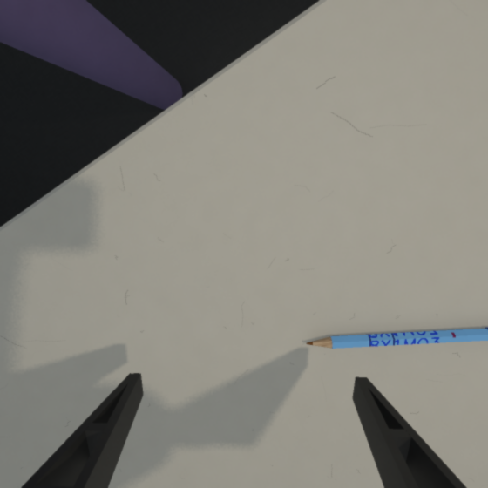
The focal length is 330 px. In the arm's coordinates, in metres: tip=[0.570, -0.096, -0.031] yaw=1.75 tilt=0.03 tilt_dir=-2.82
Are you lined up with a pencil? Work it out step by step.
Pencil: at (403, 338)
Going straight down, the gripper lands at: (248, 336)
Gap right in the picture ≈ 0.082 m
Gap up in the picture ≈ 0.005 m
Picture right, in the arm's axes = (cos(yaw), sin(yaw)) = (cos(1.75), sin(1.75)) = (-0.178, 0.984)
Picture up, in the arm's axes = (-sin(yaw), cos(yaw)) = (-0.984, -0.178)
Move = gap right × picture right + gap up × picture up = 0.082 × (-0.178, 0.984) + 0.005 × (-0.984, -0.178) = (-0.020, 0.080) m
Target = tip + move = (0.570, -0.096) + (-0.020, 0.080) = (0.550, -0.016) m
Distance to move = √((-0.020)² + 0.080²) = 0.082 m
Lined up (within 0.02 m)? 0.082 ≥ 0.02, so no
